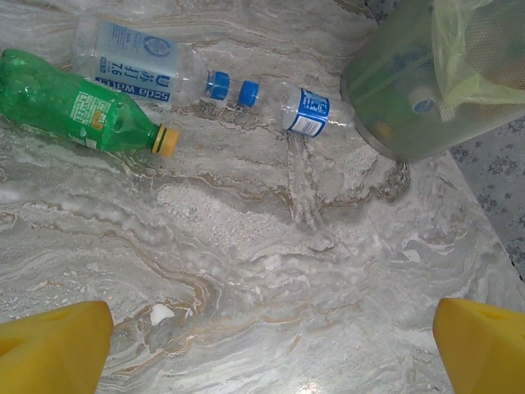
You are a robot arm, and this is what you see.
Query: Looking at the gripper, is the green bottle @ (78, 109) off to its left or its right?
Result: left
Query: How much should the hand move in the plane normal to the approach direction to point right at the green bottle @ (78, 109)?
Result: 0.168 m left; 0.021 m up.
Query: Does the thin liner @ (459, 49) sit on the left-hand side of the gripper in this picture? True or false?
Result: False.
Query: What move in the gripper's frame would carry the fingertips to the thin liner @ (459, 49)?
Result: 0.202 m right; 0.068 m up; 0.310 m forward.
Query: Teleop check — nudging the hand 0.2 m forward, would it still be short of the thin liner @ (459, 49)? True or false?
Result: True.
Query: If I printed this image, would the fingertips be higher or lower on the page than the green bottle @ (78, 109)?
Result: Lower.
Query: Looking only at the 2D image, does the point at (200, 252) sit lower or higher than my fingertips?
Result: Higher.
